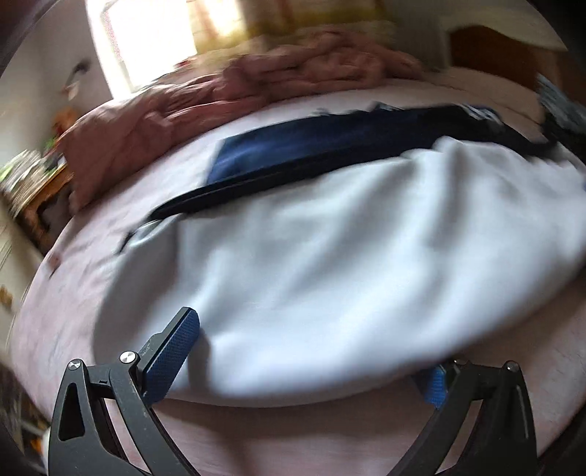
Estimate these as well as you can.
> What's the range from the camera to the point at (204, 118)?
Looks like 22.3 inches.
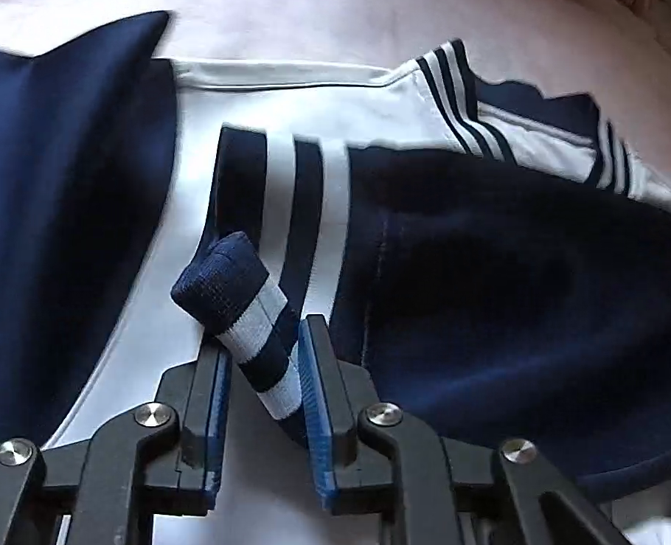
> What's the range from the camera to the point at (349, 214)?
Looks like 6.1 inches.
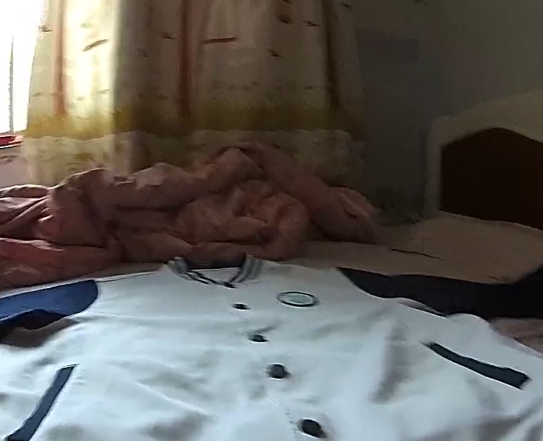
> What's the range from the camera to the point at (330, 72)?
Looks like 55.9 inches.
